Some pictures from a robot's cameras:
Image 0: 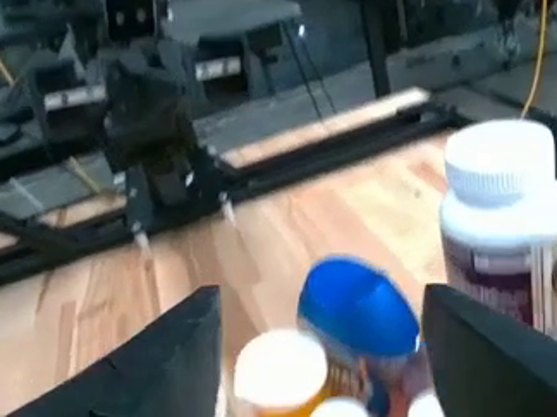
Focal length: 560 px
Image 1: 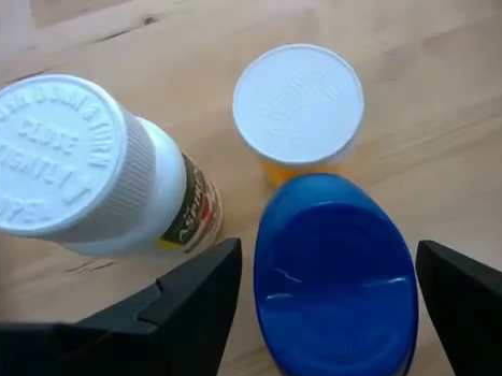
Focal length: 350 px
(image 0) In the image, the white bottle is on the right.
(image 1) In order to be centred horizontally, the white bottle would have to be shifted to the right.
